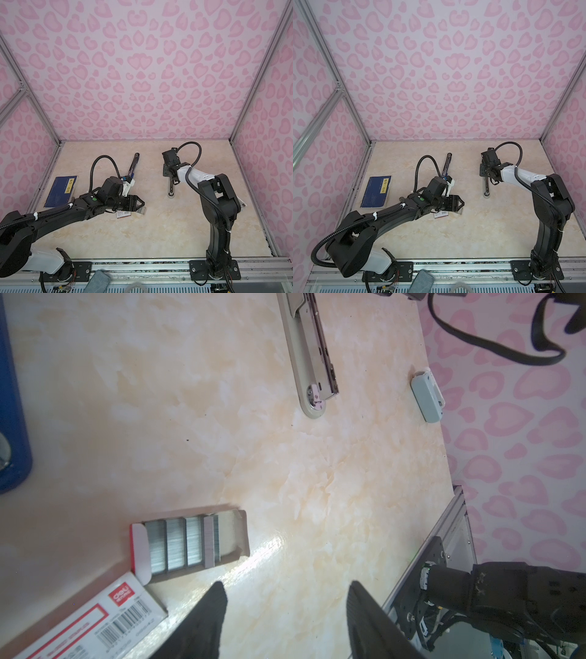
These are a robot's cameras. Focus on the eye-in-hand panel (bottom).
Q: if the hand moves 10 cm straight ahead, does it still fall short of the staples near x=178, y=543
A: No.
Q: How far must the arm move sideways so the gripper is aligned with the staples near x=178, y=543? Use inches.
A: Left: 3.1 in.
